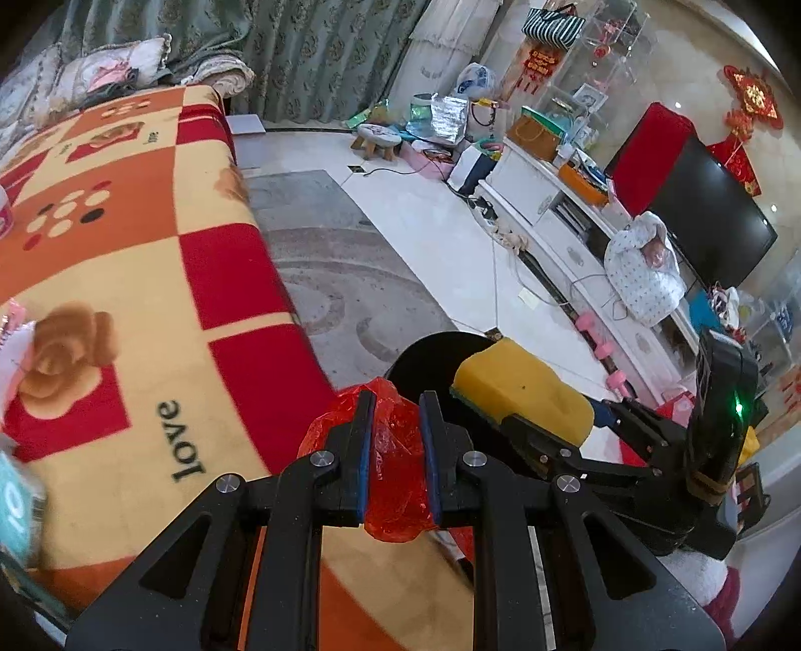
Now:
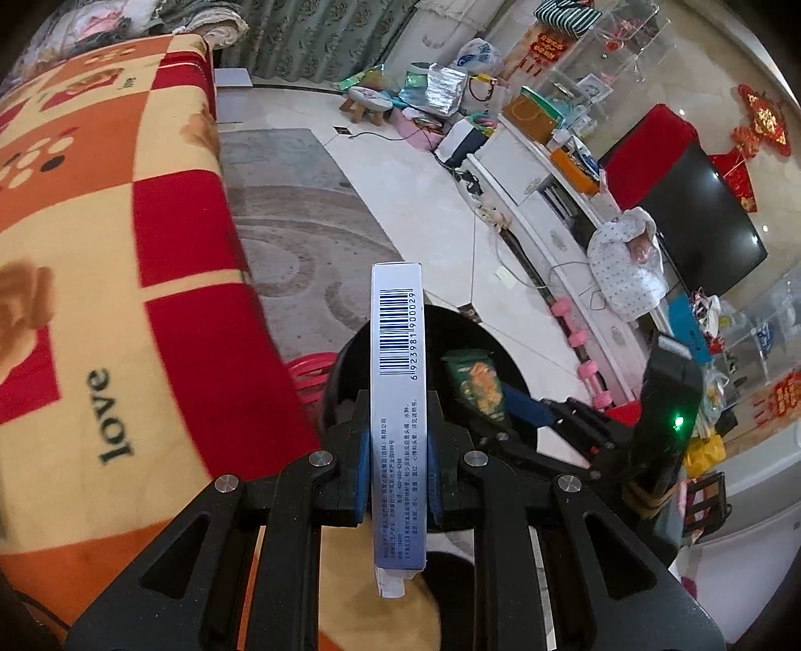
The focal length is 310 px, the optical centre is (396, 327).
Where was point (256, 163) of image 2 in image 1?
[277, 207]
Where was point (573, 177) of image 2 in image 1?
[582, 190]
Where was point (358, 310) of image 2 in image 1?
[389, 343]
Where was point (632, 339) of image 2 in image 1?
[656, 343]
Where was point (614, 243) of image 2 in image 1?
[628, 251]
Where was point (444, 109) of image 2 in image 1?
[451, 138]
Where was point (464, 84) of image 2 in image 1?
[467, 110]
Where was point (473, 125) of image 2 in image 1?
[481, 151]
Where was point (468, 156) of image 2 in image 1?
[480, 183]
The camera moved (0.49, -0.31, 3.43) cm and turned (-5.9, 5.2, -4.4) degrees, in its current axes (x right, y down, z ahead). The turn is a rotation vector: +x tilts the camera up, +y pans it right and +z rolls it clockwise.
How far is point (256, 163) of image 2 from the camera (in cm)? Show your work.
Same point in image 1: (277, 207)
Lens distortion: too large to triangulate
Estimated depth ≈ 92.2 cm
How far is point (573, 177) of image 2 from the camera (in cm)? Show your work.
Same point in image 1: (582, 190)
Lens distortion: too large to triangulate
Estimated depth ≈ 108.7 cm
